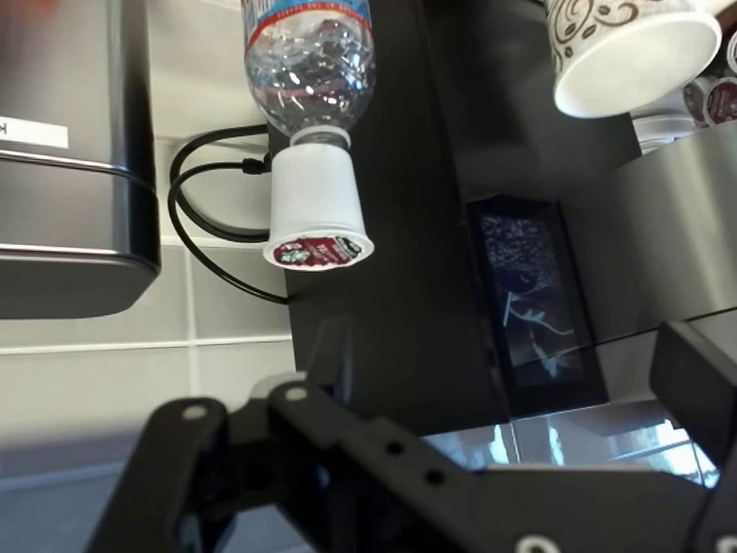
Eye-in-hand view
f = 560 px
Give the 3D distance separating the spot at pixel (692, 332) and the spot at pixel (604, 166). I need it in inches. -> 10.6 inches
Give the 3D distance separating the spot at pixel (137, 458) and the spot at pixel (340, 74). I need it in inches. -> 8.3 inches
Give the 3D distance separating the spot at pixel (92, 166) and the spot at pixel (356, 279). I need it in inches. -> 6.4 inches
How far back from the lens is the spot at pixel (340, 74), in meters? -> 0.263 meters
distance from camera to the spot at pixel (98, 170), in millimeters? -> 297 millimeters
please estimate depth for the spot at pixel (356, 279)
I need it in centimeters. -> 37.0 centimeters
